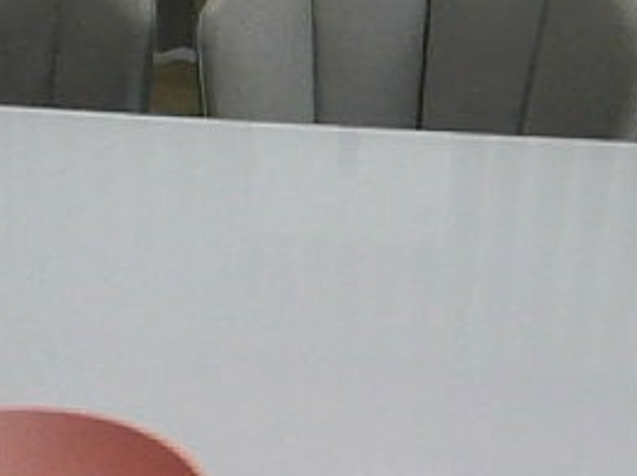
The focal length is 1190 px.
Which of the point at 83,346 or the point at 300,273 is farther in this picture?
the point at 300,273

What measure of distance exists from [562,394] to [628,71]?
729 millimetres

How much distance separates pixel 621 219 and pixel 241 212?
25.0 centimetres

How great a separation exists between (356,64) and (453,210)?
57.1 cm

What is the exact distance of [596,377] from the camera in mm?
575

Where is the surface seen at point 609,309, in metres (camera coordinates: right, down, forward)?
(0.158, 0.039, 0.655)

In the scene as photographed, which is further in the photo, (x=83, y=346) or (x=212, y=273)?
(x=212, y=273)

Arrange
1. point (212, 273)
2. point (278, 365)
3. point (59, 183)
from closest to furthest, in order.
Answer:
point (278, 365) → point (212, 273) → point (59, 183)

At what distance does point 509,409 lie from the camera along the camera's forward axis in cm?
54.1

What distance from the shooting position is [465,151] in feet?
3.03

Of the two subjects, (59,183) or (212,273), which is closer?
(212,273)

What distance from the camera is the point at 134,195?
785 millimetres

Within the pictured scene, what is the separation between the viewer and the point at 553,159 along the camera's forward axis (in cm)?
91.7

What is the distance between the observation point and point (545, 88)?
1278 mm

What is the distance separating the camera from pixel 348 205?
0.79 meters

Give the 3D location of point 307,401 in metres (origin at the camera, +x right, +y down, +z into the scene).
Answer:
(-0.005, 0.074, 0.536)

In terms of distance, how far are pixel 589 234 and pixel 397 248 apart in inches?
5.20

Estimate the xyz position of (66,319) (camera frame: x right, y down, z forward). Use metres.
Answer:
(-0.127, 0.041, 0.601)

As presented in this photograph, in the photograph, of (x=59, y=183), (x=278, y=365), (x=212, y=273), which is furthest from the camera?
(x=59, y=183)

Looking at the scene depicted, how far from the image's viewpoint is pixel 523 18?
4.250 ft

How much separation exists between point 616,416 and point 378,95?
33.27 inches

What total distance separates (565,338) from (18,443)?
12.64 inches

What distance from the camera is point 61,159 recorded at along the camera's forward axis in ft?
2.78
